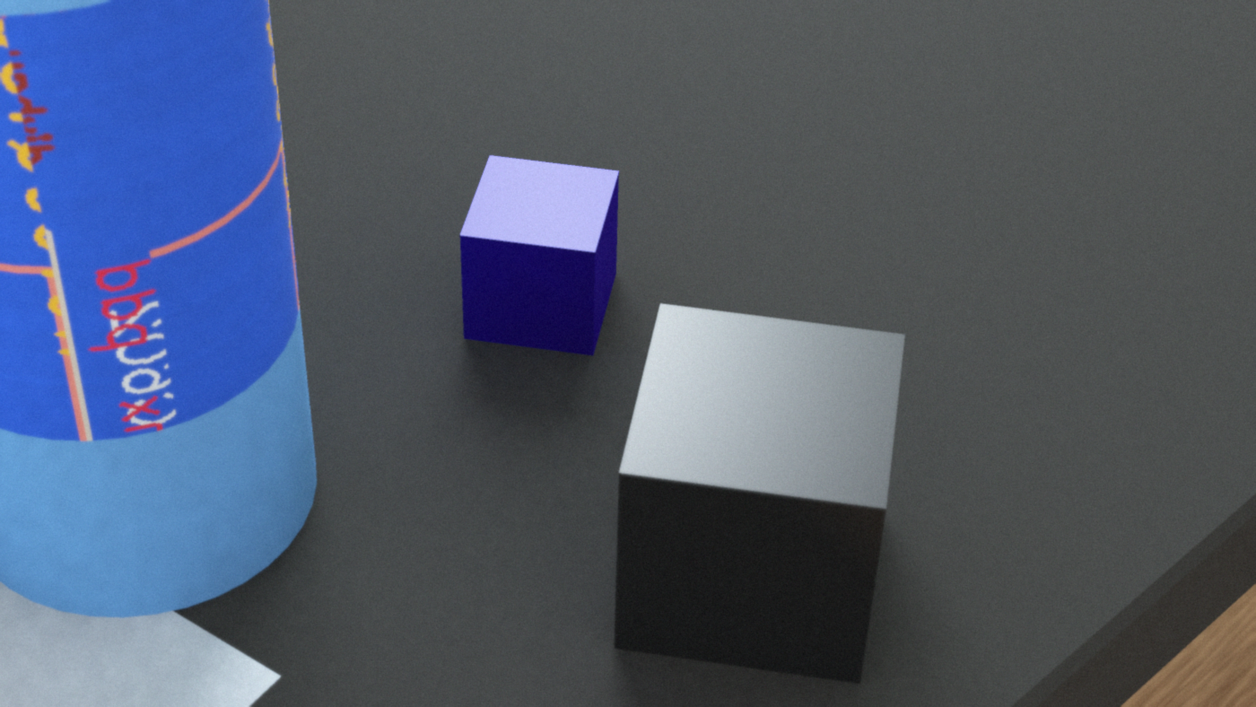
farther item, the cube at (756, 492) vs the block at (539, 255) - the block
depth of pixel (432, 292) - 41.2 cm
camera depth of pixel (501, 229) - 38.7 cm
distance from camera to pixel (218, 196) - 30.5 cm
